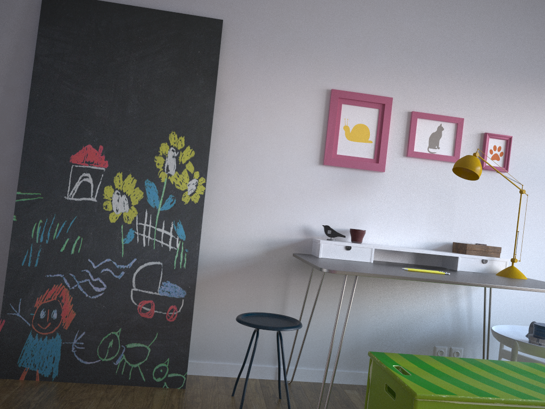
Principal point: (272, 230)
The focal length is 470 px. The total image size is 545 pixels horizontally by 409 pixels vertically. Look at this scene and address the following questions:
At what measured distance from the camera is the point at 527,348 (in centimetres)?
232

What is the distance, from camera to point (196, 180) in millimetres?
2555

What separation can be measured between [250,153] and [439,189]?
1.16 metres

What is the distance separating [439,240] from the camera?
2.87 metres

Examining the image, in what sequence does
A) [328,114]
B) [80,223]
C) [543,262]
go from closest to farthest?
[80,223]
[328,114]
[543,262]

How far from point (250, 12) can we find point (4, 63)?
1.36m

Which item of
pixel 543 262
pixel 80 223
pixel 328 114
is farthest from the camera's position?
pixel 543 262

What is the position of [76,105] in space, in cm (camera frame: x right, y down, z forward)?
(-103, -66, 249)

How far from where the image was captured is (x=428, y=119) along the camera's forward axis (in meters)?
2.81

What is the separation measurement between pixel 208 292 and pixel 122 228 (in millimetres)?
605

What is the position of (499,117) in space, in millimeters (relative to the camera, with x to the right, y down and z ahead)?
(1392, -693, 2889)

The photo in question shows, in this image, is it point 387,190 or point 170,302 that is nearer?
point 170,302

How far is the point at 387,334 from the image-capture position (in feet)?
9.35

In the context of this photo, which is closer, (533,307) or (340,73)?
(340,73)

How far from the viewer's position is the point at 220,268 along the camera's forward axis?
2.71 m

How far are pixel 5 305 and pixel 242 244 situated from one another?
1.26 m

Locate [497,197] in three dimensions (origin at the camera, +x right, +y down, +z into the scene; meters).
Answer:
(1.39, -0.20, 2.91)

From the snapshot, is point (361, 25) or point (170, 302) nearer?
point (170, 302)

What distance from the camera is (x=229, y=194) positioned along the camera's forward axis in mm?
2700

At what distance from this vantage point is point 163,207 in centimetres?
252

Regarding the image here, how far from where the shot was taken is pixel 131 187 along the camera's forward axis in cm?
250

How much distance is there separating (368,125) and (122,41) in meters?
1.45

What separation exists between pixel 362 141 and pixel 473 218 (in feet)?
2.77
